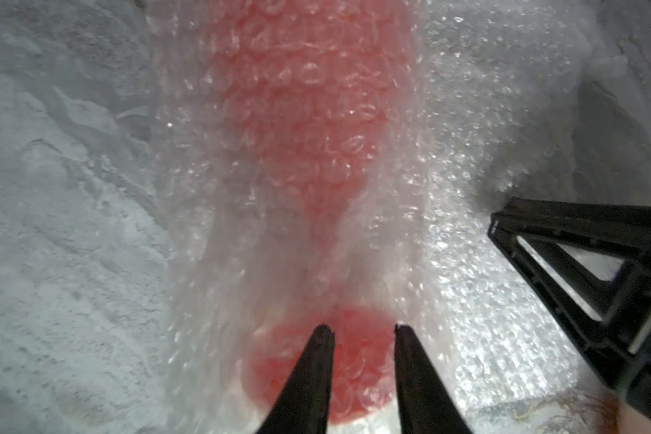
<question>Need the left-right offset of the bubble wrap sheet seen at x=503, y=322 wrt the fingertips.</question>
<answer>0.088 m right, roughly.</answer>
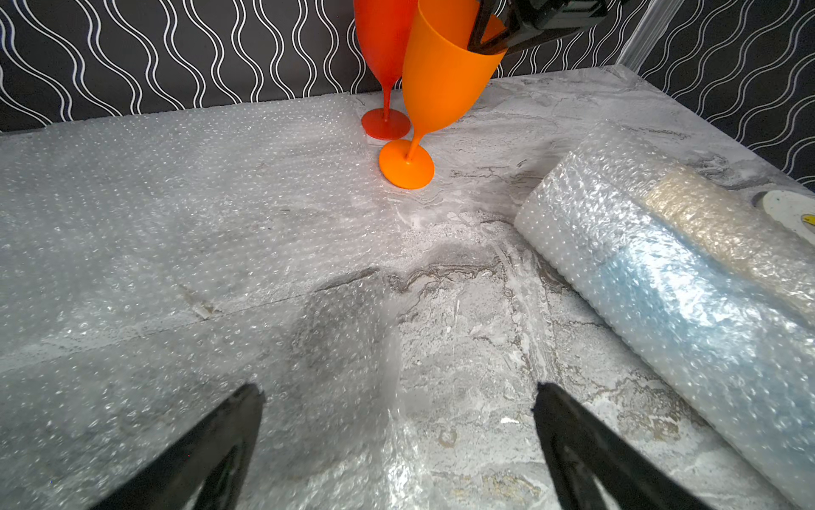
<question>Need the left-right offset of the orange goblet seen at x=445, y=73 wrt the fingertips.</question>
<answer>0.037 m right, roughly.</answer>
